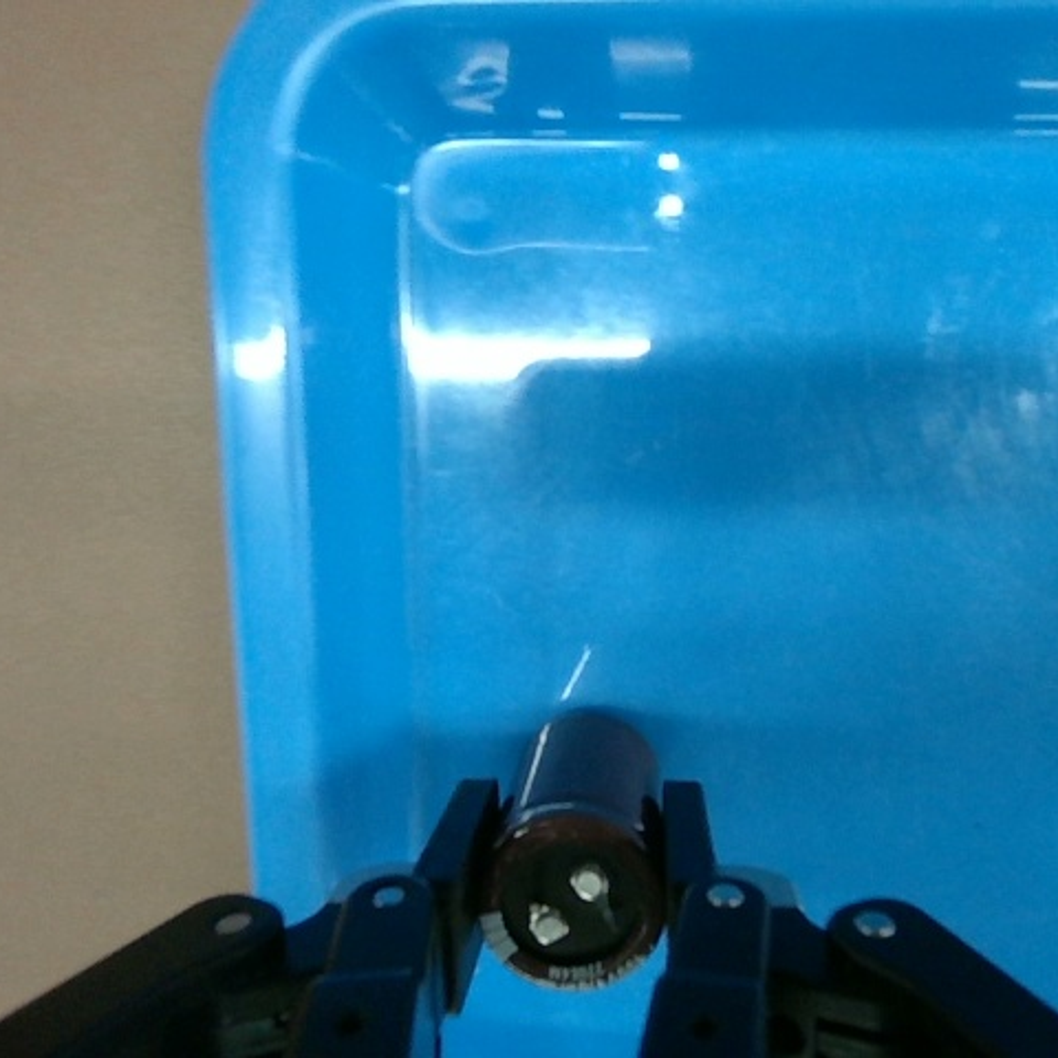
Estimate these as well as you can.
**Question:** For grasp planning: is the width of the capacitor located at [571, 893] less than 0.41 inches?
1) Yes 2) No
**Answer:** 2

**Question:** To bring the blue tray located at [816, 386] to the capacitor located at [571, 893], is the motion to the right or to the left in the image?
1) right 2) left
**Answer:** 2

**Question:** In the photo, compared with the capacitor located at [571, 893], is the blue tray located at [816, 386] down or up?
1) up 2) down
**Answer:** 1

